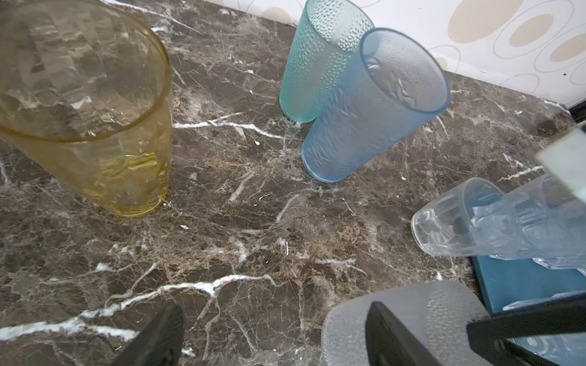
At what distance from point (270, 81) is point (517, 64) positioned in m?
0.534

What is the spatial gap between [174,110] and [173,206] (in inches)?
4.22

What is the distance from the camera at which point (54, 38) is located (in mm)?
120

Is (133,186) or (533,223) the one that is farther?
(533,223)

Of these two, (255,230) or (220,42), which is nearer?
(255,230)

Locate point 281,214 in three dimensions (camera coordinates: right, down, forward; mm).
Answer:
(-13, 32, 270)

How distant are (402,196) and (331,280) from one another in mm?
153

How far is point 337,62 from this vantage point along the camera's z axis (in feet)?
0.780

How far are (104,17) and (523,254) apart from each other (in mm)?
457

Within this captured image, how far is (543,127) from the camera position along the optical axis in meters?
0.554

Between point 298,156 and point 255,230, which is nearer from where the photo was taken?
point 255,230

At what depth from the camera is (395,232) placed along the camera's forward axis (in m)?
0.317

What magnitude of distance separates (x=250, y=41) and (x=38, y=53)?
278mm

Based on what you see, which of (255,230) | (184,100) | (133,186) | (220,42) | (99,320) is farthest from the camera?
(220,42)

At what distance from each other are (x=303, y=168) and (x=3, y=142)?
28.9cm

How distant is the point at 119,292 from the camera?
0.193 metres

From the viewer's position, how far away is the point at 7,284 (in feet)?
0.554

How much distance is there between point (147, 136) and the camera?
11.8 cm

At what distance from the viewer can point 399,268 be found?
0.983 feet

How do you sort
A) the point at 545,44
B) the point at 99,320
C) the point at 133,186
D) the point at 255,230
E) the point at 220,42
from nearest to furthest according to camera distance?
the point at 133,186, the point at 99,320, the point at 255,230, the point at 220,42, the point at 545,44

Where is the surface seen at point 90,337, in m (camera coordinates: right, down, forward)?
(-0.152, 0.108, 0.177)

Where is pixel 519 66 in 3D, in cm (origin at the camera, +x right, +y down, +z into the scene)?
(46.1, -22.5, 54.3)

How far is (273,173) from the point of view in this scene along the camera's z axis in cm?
28.5
